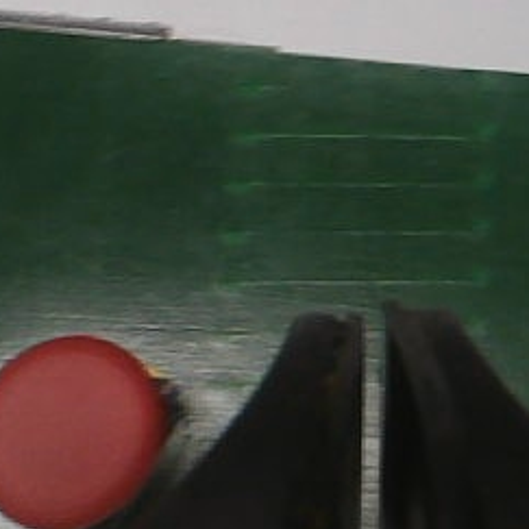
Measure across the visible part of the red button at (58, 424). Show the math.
Actual size ≈ 4.1 cm
Opposite edges: (3, 368), (132, 498)
Size in the image = √((132 - 3)² + (498 - 368)²) = 183 px
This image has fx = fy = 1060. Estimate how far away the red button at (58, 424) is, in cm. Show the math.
Distance = focal length · actual size / size in the image = 1060 · 4.1 / 183 = 23.7 cm
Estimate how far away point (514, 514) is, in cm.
7.4
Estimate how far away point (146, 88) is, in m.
0.316
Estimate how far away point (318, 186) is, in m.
0.314
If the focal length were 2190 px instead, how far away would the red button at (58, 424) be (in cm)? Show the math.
Distance = focal length · actual size / size in the image = 2190 · 4.1 / 183 = 49.1 cm
